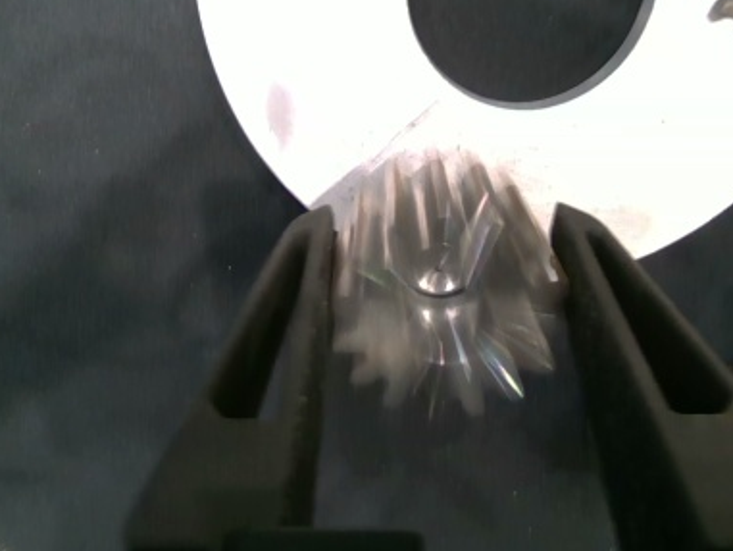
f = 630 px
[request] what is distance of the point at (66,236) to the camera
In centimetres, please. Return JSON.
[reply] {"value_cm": 16.4}
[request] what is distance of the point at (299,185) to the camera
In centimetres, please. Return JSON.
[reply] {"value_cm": 14.8}
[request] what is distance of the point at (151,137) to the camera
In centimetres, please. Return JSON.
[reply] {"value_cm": 14.9}
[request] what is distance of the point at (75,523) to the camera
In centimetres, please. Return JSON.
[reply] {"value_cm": 21.5}
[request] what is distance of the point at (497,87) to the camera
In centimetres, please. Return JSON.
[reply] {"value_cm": 13.7}
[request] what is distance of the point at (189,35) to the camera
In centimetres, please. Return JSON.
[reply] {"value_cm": 13.7}
